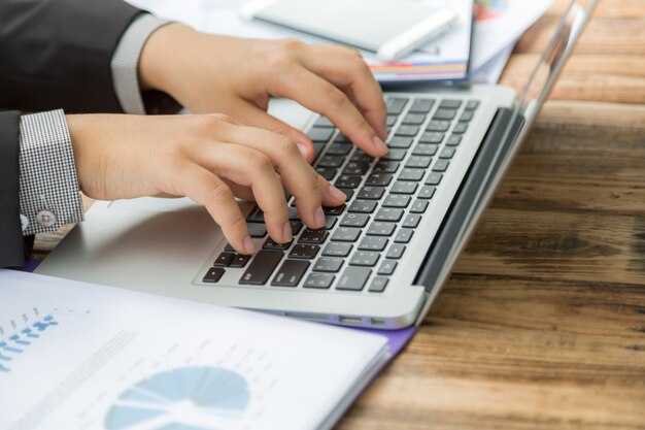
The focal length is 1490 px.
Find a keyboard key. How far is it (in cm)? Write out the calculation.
Pixel: (262, 267)
Endpoints: (244, 284), (278, 251)
Apparent size = √((278 − 244)² + (284 − 251)²) = 47 px
Real size ≈ 3.0 cm
Depth = focal length × real size / apparent size = 1490 × 3.0 / 47 = 95.1 cm
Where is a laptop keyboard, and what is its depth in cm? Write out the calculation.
Pixel: (367, 205)
Endpoints: (239, 284), (476, 100)
Apparent size = √((476 − 239)² + (284 − 100)²) = 300 px
Real size ≈ 19.9 cm
Depth = focal length × real size / apparent size = 1490 × 19.9 / 300 = 98.8 cm
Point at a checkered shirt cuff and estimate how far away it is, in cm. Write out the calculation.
Pixel: (47, 174)
Endpoints: (44, 112), (49, 230)
Apparent size = √((49 − 44)² + (230 − 112)²) = 118 px
Real size ≈ 7.9 cm
Depth = focal length × real size / apparent size = 1490 × 7.9 / 118 = 99.8 cm
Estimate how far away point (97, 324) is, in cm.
89.4
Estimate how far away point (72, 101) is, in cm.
122.9
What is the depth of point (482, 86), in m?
1.171
